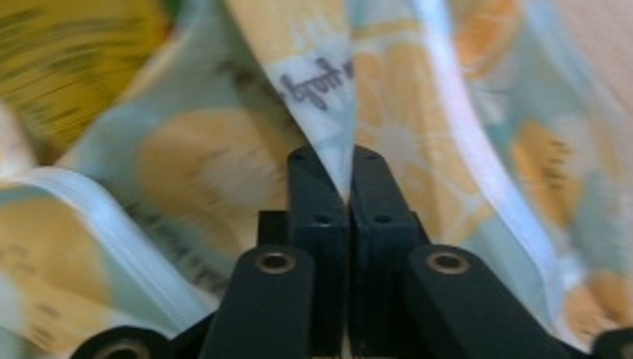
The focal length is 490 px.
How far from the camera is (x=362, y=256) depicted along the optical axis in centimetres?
8.0

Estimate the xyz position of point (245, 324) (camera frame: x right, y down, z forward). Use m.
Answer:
(-0.009, 0.017, 0.059)

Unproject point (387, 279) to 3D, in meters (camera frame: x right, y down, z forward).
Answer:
(0.011, 0.016, 0.081)

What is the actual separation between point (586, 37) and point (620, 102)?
2.4 centimetres

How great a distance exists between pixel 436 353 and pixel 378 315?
0.068 ft

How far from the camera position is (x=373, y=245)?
3.11 inches

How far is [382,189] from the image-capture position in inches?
3.51

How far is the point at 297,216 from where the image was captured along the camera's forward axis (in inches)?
3.21

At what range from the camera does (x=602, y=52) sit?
15.6 centimetres

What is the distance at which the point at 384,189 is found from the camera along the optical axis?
0.293 ft

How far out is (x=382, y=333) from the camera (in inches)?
3.25

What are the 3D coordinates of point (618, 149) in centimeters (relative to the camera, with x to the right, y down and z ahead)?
(8.4, -0.9, 14.0)

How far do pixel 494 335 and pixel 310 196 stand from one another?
0.130 ft

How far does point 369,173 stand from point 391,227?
0.019m

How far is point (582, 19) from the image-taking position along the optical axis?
0.160m

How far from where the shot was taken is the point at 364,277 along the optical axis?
0.080 meters
